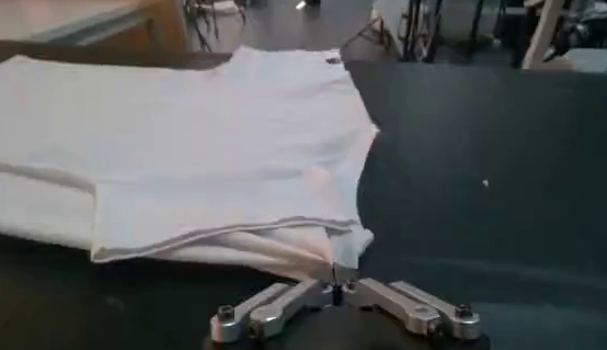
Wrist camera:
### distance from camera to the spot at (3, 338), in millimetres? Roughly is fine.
216 mm

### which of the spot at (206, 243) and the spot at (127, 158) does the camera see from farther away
the spot at (127, 158)

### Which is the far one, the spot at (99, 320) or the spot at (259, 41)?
the spot at (259, 41)

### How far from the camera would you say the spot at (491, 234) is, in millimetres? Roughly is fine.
268 mm

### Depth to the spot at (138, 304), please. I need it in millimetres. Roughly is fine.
231 mm

